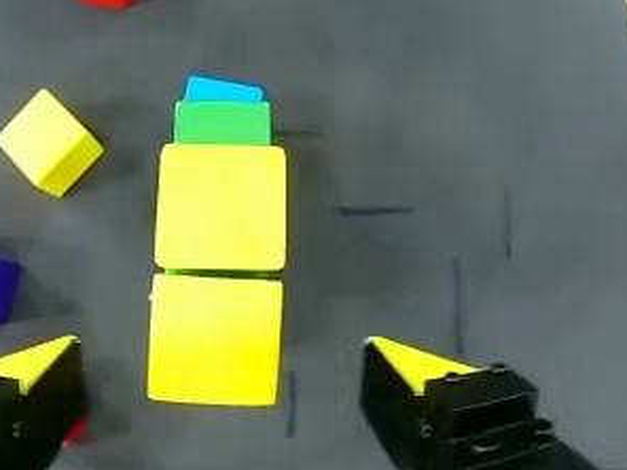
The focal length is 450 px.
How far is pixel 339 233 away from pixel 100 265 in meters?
0.11

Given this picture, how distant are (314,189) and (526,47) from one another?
0.545 feet

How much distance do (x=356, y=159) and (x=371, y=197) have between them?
1.9 centimetres

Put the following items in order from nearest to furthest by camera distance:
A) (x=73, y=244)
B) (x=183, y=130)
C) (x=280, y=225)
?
(x=280, y=225) → (x=183, y=130) → (x=73, y=244)

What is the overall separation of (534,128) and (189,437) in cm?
23.9

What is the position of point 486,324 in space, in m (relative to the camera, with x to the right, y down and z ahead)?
(0.088, 0.046, 0.212)

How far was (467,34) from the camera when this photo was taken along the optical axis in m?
0.23

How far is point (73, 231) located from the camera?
176 mm

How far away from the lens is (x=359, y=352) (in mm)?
197

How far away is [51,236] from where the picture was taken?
0.568ft

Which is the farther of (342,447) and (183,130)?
(342,447)

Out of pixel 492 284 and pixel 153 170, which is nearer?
pixel 153 170

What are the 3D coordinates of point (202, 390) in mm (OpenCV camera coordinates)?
(-24, 36, 97)

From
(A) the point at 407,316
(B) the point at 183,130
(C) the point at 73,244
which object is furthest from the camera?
(A) the point at 407,316

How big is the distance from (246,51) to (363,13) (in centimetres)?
6.8

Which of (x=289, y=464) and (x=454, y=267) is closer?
(x=289, y=464)

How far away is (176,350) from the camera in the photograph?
96 millimetres

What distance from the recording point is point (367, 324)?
0.20 meters

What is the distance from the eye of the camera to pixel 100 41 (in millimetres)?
185

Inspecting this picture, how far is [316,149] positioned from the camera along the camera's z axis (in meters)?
0.20

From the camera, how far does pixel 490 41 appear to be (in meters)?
0.23

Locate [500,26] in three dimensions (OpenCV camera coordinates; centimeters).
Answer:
(11.9, -12.1, 23.5)

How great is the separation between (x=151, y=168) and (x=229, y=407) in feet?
0.36
